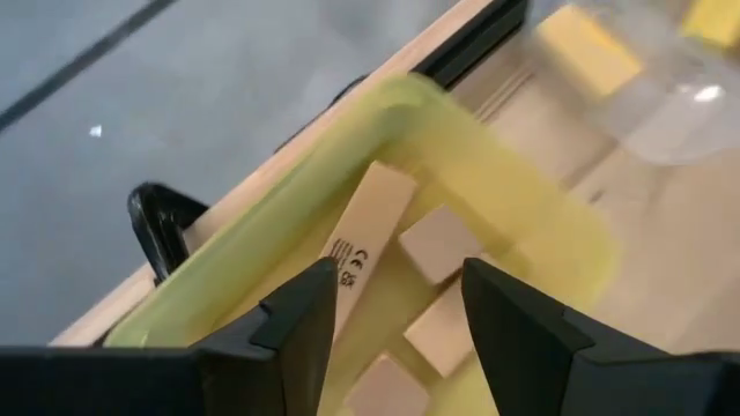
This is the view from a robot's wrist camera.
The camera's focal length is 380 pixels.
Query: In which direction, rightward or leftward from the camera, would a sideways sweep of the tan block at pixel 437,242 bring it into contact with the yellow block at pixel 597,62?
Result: rightward
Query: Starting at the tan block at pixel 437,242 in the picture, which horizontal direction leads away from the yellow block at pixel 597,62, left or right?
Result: left
